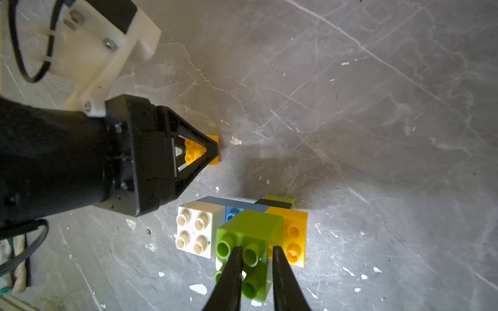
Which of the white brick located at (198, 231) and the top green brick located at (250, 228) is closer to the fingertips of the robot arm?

top green brick

